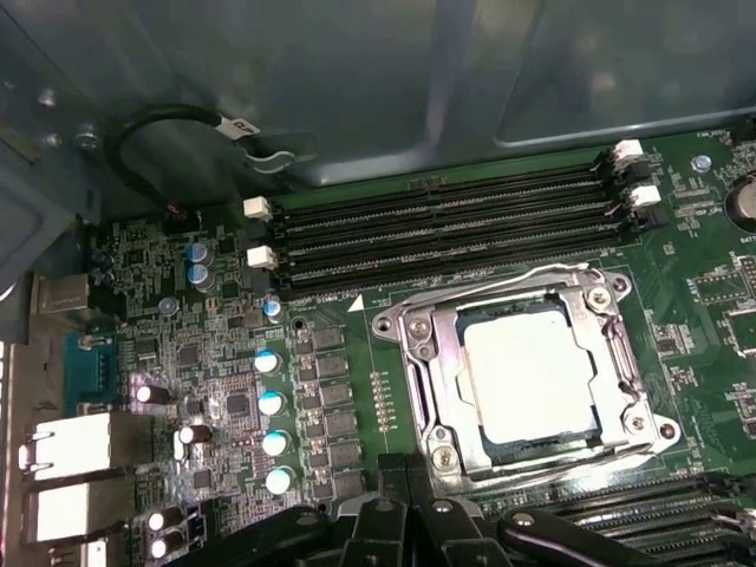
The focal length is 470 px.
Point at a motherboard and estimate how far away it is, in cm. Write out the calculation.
Location: (281, 372)
Edges: (395, 178), (441, 490)
Size in the image = √((441 - 395)² + (490 - 178)²) = 315 px
Real size ≈ 12.2 cm
Distance from the camera = focal length × real size / size in the image = 470 × 12.2 / 315 = 18.2 cm
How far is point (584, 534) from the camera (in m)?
0.099
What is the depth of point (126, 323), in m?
0.181
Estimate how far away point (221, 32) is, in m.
0.123
